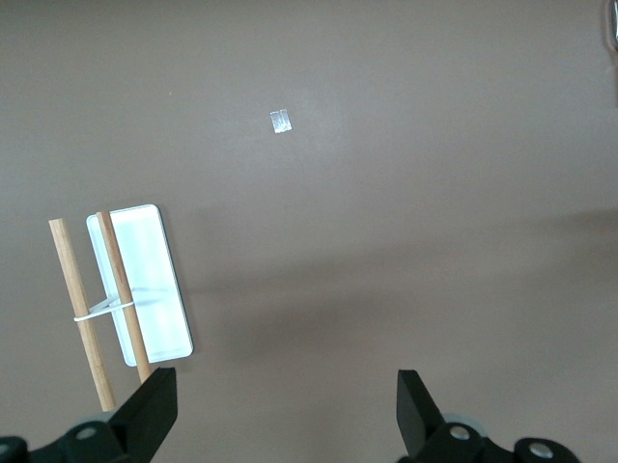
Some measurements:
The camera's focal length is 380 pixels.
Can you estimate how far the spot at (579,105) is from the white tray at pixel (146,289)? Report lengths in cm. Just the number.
71.1
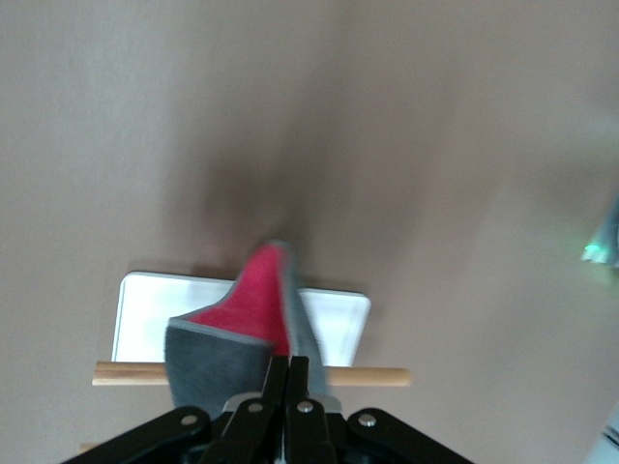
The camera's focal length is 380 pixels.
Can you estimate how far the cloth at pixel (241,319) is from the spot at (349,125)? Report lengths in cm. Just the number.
21.3
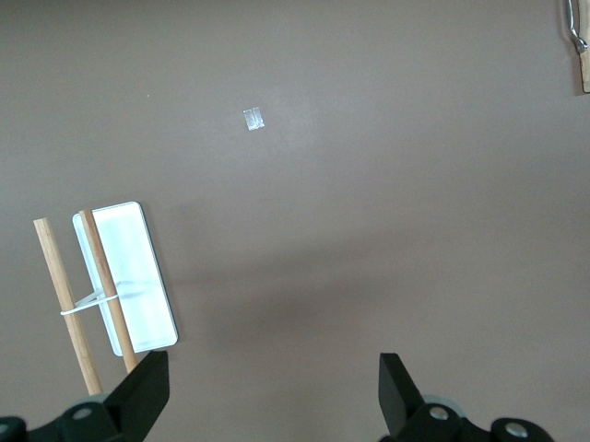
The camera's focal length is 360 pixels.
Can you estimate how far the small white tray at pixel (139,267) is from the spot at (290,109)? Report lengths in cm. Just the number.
34.6
